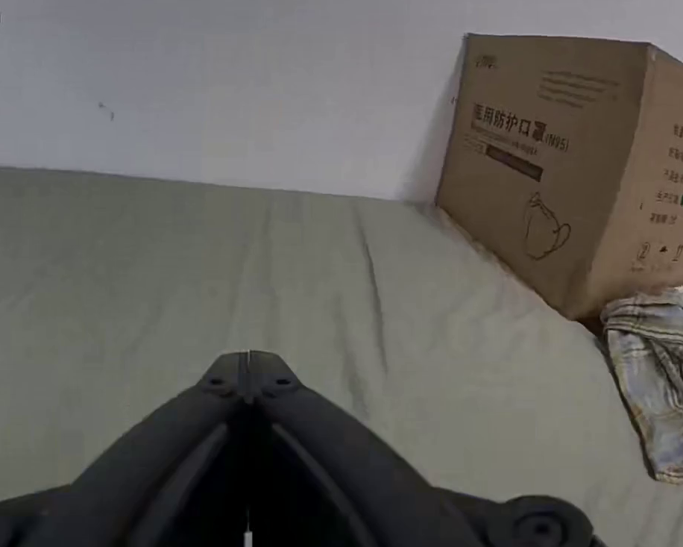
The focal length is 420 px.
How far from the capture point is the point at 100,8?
729mm

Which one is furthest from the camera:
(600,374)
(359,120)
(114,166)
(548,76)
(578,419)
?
(359,120)

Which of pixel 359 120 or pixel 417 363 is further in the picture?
pixel 359 120

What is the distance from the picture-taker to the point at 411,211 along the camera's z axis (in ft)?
3.639

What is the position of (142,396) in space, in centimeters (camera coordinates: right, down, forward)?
(-19.3, 13.3, 39.0)

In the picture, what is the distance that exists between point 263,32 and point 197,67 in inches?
7.17

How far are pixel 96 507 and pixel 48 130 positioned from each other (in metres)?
1.104

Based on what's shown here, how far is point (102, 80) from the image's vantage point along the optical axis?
817 mm

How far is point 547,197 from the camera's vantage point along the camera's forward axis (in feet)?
2.625

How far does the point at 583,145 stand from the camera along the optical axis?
2.292ft

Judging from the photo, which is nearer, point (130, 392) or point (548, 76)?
point (130, 392)

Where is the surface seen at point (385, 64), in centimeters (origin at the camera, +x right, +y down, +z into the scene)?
(13.0, -52.7, 100.4)

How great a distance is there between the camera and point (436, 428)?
451 millimetres

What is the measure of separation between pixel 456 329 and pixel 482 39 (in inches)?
30.68

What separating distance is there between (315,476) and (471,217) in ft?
3.471

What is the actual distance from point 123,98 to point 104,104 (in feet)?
0.170

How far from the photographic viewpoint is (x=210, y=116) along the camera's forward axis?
94.2 cm

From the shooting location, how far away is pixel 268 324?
554 mm

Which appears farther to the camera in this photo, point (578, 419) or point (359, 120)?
point (359, 120)

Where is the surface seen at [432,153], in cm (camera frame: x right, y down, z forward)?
(26.7, -33.0, 116.8)

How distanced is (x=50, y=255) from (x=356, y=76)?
32.44 inches

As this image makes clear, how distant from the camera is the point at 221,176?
1025 mm

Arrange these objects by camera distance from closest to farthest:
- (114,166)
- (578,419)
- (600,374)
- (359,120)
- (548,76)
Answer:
1. (578,419)
2. (600,374)
3. (548,76)
4. (114,166)
5. (359,120)
